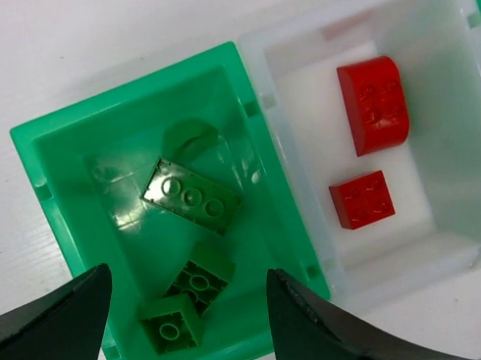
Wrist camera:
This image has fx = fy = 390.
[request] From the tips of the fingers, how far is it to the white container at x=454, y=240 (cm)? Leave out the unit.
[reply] 20.1
